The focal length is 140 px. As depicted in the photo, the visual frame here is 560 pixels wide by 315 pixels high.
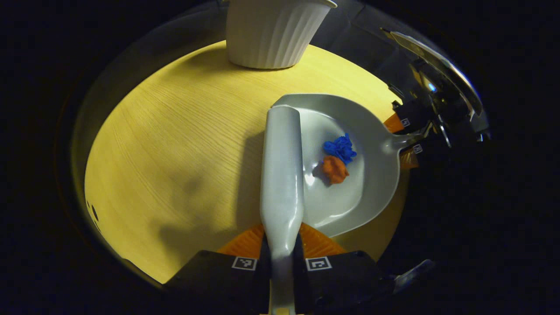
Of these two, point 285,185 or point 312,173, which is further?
point 312,173

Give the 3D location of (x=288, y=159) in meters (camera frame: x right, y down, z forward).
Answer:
(0.009, 0.000, 0.128)

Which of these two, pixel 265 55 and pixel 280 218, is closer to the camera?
pixel 280 218

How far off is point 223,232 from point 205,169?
89mm

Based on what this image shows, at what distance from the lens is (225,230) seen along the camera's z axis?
0.137 m

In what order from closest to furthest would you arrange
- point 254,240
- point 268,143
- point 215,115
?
point 254,240 → point 268,143 → point 215,115

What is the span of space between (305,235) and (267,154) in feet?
0.301

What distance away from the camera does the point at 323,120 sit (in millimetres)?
190

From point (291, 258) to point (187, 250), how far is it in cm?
14.3

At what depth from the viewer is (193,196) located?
5.55 inches

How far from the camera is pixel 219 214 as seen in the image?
5.58 inches

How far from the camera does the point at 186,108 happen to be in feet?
0.557

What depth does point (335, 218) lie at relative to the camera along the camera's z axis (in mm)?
161

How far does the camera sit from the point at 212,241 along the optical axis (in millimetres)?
129

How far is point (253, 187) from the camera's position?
0.522 feet

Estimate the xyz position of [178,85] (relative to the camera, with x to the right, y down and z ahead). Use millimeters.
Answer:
(-194, -162, 179)

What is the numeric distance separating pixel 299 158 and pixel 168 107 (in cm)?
23.2

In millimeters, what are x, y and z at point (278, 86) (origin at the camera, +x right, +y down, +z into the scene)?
(-1, -145, 212)

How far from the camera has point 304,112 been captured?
186 mm

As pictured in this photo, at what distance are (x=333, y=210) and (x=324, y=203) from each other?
0.016m

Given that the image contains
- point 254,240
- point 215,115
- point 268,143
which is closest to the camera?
point 254,240

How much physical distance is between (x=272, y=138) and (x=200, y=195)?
0.374 feet

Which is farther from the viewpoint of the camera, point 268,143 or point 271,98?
point 271,98
